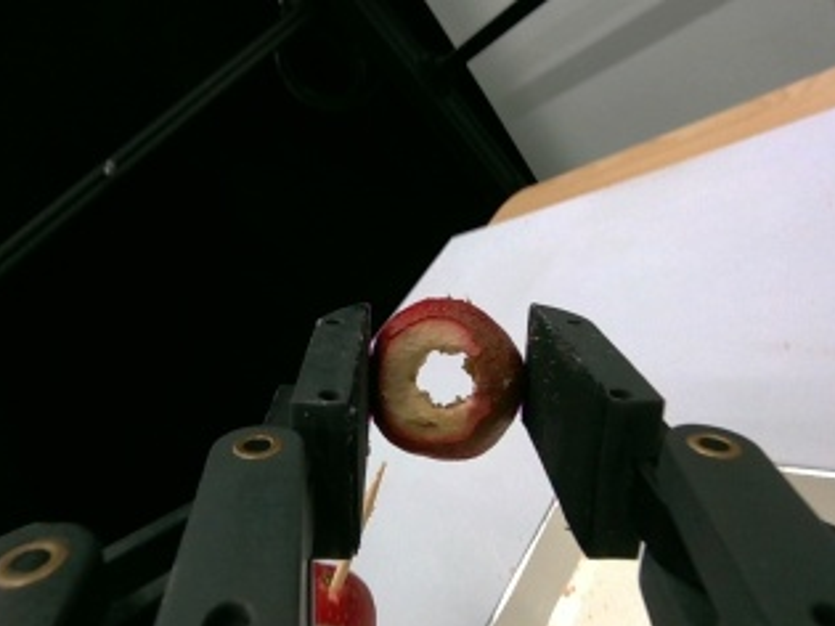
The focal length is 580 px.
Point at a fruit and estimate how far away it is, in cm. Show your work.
Position in the image: (449, 431)
Edge pixels: (447, 298), (447, 457)
Size in pixels = 457 - 298 = 159 px
Physical size ≈ 2.4 cm
Distance = focal length · physical size / size in pixels = 580 · 2.4 / 159 = 8.8 cm
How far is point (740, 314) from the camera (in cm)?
25.0
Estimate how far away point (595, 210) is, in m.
0.429
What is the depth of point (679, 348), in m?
0.261
